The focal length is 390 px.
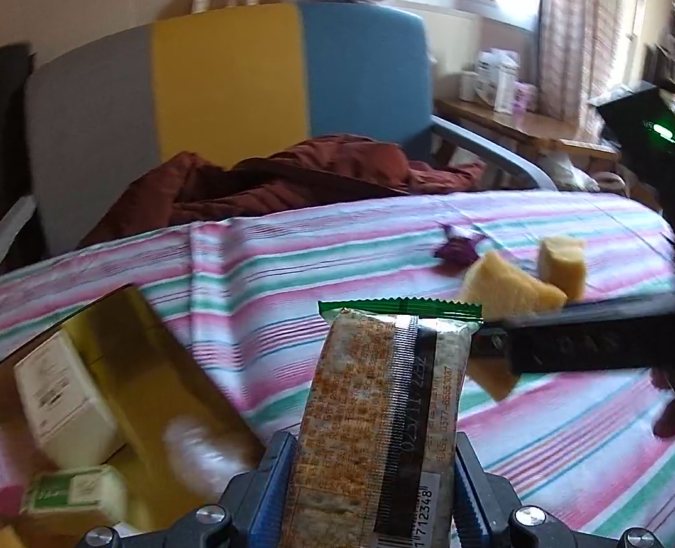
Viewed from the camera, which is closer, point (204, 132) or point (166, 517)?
point (166, 517)

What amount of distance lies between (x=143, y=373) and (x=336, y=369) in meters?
0.226

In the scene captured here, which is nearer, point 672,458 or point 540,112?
point 672,458

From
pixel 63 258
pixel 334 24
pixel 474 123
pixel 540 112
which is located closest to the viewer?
pixel 63 258

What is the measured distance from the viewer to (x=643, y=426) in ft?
0.720

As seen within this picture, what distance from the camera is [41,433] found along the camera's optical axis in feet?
0.564

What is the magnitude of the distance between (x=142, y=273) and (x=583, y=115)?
64.82 inches

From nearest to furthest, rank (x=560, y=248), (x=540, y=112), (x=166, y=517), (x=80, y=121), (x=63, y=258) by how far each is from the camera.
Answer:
(x=166, y=517)
(x=560, y=248)
(x=63, y=258)
(x=80, y=121)
(x=540, y=112)

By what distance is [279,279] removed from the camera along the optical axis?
1.225ft

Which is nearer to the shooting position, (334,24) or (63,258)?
(63,258)

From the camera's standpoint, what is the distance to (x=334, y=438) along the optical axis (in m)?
0.101

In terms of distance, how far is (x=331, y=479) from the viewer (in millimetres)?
92

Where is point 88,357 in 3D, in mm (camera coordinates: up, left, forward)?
(-62, 216, 278)

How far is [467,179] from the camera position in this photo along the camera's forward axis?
70.3cm

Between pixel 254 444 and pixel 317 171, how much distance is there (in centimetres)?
48.6

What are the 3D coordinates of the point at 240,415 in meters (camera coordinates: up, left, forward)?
(-0.071, 0.051, 0.186)

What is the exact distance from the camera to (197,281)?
1.218ft

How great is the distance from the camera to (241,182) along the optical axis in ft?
1.993

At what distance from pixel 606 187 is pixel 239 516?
54.58 inches

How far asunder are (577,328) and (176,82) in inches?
38.74

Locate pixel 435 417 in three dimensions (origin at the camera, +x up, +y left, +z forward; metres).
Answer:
(-0.040, -0.028, 0.102)

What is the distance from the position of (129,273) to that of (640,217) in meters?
0.866

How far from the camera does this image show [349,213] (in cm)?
49.8
